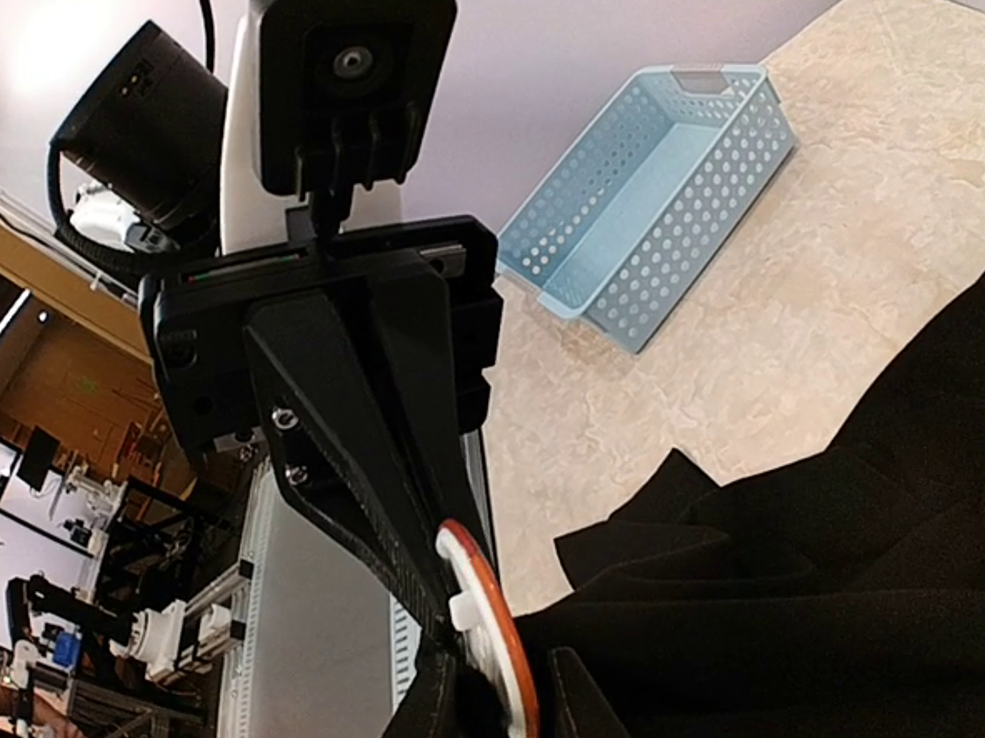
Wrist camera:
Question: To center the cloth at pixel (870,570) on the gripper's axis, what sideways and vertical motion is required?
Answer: 21.0 cm to the right and 11.4 cm down

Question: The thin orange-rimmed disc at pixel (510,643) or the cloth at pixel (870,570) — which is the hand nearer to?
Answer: thin orange-rimmed disc

